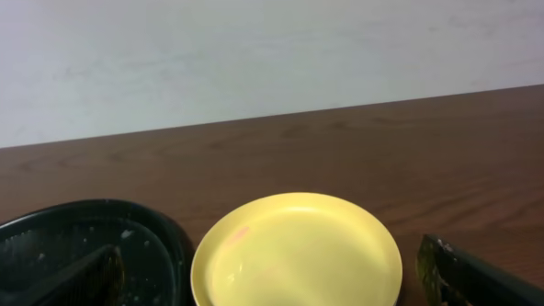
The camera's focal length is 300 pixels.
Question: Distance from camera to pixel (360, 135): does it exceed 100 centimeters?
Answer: no

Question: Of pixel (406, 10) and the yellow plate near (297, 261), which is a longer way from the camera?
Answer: pixel (406, 10)

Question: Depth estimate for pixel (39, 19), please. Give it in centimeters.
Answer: 52.4

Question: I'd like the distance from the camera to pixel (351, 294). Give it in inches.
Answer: 9.9

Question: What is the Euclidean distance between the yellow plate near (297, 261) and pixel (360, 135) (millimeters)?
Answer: 285

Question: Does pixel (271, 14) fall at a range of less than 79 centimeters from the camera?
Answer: yes

